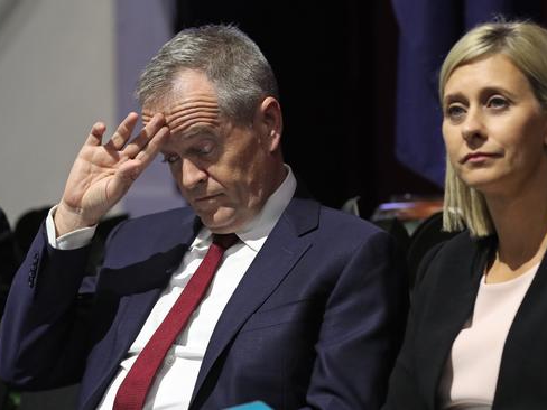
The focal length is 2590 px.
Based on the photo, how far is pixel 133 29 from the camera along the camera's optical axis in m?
10.2

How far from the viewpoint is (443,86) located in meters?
5.27

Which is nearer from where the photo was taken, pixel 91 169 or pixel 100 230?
pixel 91 169

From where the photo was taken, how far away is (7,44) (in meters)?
10.8

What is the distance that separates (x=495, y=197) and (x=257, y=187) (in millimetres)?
996

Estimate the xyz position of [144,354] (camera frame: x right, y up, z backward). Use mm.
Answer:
(-290, -335, -5789)

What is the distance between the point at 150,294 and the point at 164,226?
0.41 metres

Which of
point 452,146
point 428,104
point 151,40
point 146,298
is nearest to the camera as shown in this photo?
point 452,146

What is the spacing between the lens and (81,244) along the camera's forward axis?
19.9 ft

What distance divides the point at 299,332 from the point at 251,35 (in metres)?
3.88

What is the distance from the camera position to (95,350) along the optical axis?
607cm

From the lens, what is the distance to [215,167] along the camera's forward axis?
5856mm

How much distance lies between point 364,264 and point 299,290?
0.49 ft

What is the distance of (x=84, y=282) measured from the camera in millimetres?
6559

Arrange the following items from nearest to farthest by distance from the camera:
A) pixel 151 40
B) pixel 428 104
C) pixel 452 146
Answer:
pixel 452 146 < pixel 428 104 < pixel 151 40

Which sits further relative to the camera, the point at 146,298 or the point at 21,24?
the point at 21,24

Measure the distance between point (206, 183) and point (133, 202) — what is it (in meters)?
4.23

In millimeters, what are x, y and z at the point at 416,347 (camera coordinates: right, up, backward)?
(290, -290, -5254)

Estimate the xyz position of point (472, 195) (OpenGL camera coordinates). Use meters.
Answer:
(0.41, 0.02, -5.31)

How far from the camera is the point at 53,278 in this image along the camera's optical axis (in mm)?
6024

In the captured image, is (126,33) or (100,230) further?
(126,33)

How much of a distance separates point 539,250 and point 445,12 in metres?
2.85

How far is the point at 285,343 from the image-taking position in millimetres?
5449
